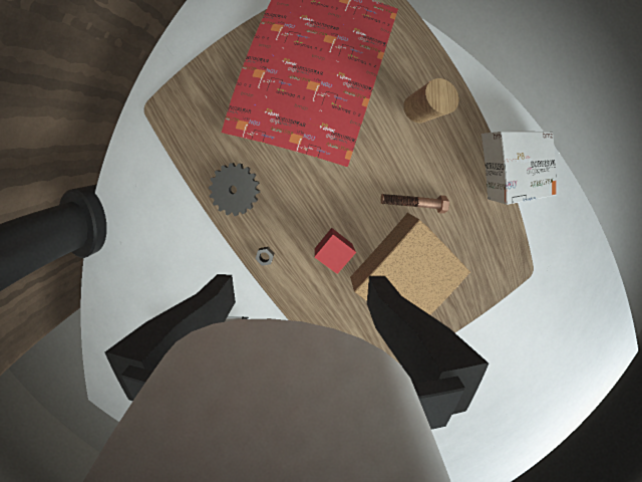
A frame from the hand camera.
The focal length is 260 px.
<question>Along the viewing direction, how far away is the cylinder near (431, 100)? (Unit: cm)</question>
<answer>16.6 cm.</answer>
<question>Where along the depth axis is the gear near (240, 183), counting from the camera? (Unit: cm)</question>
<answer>23.0 cm.</answer>
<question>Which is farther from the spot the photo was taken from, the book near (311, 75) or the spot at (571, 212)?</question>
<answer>The spot at (571, 212).</answer>
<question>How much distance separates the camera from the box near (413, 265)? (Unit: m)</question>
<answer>0.226 m.</answer>
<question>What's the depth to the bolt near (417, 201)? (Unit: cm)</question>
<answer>23.2 cm.</answer>
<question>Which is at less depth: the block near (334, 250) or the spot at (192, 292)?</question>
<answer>The block near (334, 250).</answer>
